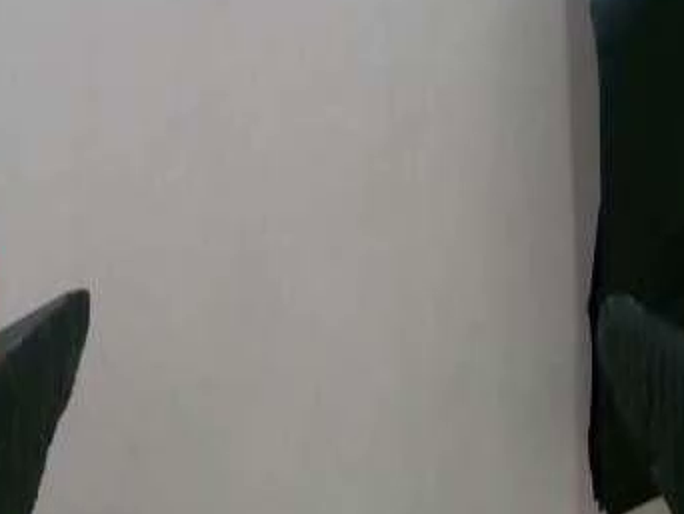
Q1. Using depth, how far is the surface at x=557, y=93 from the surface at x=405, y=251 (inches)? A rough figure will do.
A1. Around 5 inches.

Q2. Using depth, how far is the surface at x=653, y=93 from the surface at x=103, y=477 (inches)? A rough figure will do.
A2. Around 18 inches.

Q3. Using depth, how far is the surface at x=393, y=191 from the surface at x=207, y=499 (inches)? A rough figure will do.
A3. Around 10 inches.

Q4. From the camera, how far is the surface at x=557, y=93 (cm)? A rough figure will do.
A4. Maybe 46 centimeters.

